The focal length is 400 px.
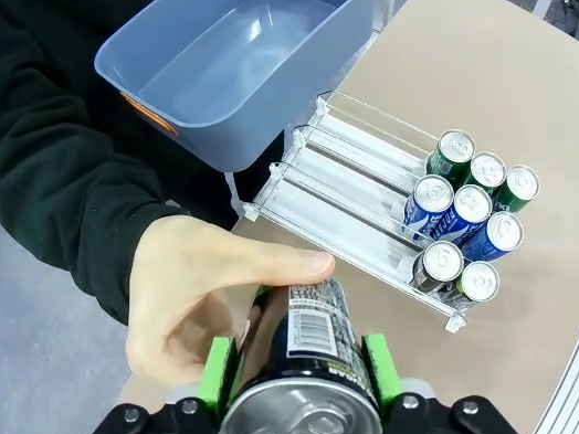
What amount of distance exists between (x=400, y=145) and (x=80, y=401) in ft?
5.275

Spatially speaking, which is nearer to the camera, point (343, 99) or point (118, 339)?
point (343, 99)

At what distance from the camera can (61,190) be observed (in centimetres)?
28.6

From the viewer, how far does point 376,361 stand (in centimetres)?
12.6

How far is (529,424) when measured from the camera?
482 millimetres

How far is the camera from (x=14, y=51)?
0.329 m

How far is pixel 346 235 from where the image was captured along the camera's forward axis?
614 mm

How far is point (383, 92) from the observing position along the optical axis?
0.699 m

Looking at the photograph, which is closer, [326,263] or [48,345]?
[326,263]

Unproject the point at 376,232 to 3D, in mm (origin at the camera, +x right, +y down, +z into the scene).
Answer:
(135, 24, 610)

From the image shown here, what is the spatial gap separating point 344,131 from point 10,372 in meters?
1.876

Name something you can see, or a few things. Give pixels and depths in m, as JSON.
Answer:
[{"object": "can", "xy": [302, 406], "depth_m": 0.101}]

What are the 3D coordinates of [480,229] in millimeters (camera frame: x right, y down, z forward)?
(253, 15, 487)

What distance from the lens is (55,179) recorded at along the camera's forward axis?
293 mm

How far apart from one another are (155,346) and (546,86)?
84.2cm

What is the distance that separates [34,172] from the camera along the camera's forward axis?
29.7cm

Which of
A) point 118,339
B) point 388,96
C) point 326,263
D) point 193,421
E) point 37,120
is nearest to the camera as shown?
point 193,421

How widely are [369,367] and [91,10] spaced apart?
1.555 ft
